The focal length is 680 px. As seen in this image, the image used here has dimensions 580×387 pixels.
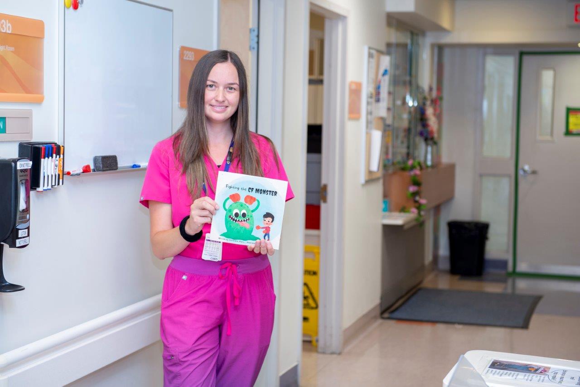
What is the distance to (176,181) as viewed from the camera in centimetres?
208

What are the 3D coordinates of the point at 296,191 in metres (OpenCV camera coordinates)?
(0.03, -0.01, 3.76)

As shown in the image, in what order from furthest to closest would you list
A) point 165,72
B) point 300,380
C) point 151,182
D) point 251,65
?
point 300,380 → point 251,65 → point 165,72 → point 151,182

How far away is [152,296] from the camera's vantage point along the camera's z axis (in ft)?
8.52

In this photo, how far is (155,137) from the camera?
99.7 inches

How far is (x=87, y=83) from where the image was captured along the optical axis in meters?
2.16

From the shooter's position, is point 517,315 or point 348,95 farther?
point 517,315

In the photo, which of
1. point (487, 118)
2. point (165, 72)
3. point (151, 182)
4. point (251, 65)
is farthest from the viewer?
point (487, 118)

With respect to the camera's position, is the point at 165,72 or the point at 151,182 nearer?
the point at 151,182

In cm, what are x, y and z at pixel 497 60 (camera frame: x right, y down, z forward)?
(227, -145, 747)

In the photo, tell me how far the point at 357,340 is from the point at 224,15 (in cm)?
278

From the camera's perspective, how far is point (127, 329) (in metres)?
2.38

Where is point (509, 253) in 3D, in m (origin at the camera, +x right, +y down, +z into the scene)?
(2.42, 0.66, 7.55)

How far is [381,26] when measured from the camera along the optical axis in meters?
5.31

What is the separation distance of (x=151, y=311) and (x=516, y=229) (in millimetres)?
5812

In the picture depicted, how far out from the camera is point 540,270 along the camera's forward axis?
7.46 m

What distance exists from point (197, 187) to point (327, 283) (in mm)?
2667

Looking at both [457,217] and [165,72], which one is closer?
[165,72]

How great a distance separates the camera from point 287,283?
3803 millimetres

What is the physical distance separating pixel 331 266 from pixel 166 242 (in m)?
2.66

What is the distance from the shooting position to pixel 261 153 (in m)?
2.27

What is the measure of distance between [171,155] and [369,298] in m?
3.48

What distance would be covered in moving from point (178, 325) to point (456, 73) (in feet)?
20.2
